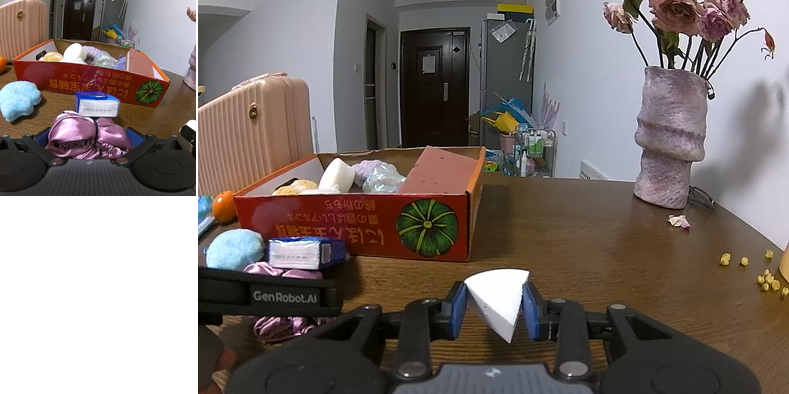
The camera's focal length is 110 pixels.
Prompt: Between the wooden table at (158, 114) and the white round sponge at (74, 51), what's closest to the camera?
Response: the wooden table

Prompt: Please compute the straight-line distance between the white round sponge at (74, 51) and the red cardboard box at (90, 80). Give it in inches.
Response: 4.7in

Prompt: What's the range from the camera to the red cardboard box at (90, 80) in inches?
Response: 7.7in

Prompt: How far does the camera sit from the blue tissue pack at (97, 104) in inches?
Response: 5.3in

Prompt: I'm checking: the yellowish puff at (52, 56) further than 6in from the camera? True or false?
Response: true

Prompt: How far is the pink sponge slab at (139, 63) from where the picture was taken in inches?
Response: 9.7in

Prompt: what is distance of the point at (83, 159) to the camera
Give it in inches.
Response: 2.3in

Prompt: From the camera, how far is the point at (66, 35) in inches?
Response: 152.4in

